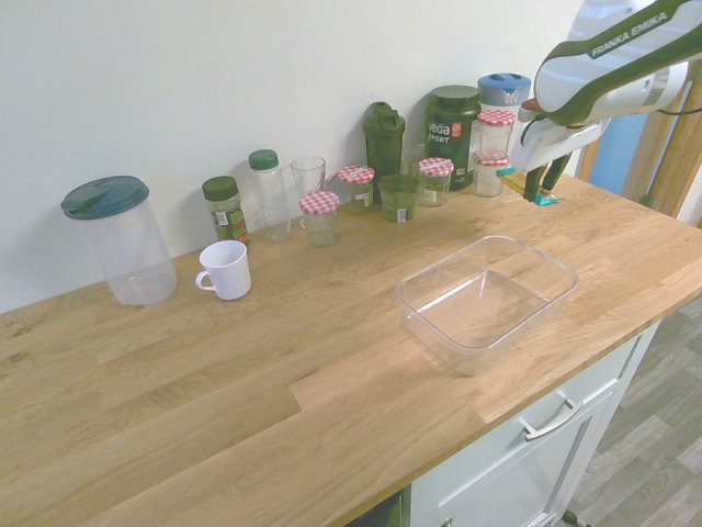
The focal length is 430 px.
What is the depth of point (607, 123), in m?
0.740
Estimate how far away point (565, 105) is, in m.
0.530
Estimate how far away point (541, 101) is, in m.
0.558
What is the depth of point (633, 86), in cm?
52.3
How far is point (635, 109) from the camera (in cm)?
55.1
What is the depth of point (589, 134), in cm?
74.0
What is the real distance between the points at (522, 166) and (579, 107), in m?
0.182
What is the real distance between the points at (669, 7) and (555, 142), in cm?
31.1
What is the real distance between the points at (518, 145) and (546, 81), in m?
0.157
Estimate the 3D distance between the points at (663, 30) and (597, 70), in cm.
7.5
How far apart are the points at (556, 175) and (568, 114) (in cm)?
27.7
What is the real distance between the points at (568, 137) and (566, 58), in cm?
22.7
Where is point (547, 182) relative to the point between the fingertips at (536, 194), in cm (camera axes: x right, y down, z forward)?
1.6, -2.1, -1.1
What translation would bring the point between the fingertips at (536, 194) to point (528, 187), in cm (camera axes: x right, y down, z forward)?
-2.8, -1.0, -2.6
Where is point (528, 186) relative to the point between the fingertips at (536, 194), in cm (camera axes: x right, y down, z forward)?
-2.8, -1.2, -2.8
